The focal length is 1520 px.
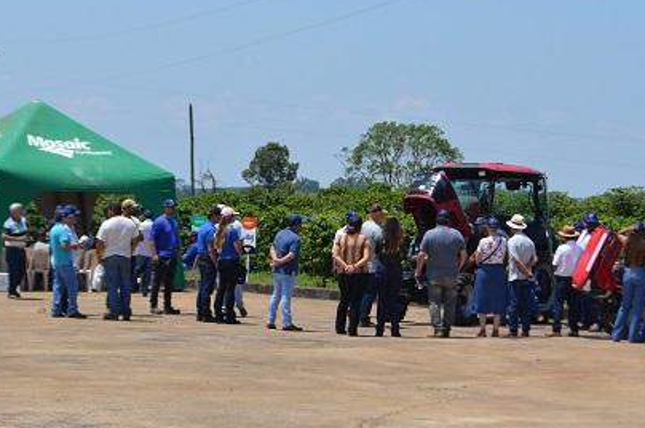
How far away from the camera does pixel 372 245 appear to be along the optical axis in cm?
2043

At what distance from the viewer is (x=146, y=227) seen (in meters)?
26.5

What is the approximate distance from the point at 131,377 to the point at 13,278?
14391mm

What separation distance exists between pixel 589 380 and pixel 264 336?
20.7 feet

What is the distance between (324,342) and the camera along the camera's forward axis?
771 inches

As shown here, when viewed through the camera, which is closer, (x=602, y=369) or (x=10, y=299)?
(x=602, y=369)

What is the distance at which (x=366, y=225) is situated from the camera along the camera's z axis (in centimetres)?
2061

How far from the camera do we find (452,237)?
2053 centimetres

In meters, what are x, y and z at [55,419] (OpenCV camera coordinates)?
(-2.01, 1.54, 11.54)

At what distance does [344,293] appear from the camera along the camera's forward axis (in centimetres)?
2080

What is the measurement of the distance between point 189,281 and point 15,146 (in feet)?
21.7

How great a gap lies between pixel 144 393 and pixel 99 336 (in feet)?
21.4

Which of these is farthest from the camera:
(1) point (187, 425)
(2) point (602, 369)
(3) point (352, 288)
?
(3) point (352, 288)

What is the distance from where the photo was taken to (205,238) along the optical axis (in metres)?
22.9

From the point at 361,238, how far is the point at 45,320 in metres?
5.29

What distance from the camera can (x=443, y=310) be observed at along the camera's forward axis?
21.9 metres

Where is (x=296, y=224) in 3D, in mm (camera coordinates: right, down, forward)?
(-372, 147, 21534)

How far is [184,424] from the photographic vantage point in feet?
37.5

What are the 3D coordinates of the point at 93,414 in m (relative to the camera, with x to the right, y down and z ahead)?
(-1.77, 1.55, 11.86)

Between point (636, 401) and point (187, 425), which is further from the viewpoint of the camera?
point (636, 401)

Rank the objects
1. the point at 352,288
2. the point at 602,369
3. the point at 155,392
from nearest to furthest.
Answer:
the point at 155,392
the point at 602,369
the point at 352,288

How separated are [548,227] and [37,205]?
651 inches

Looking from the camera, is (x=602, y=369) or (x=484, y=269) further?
(x=484, y=269)
